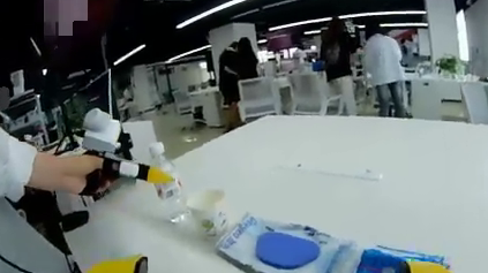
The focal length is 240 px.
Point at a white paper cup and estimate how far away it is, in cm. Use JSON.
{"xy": [205, 205], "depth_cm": 40.5}
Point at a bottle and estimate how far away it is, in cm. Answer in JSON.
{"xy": [170, 191], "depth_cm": 47.0}
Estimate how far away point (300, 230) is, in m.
0.414
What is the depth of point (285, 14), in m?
5.339
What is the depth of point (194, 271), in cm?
35.3
